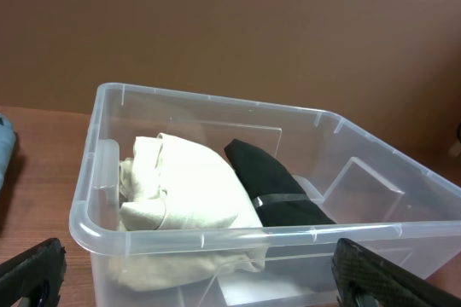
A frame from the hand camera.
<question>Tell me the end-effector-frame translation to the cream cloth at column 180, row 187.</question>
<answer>2.0 centimetres to the left, then 8.4 centimetres down, then 17.2 centimetres forward</answer>
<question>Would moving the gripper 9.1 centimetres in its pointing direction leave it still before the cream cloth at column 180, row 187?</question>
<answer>yes</answer>
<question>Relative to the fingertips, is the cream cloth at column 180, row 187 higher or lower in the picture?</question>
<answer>higher</answer>
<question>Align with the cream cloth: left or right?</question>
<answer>left</answer>
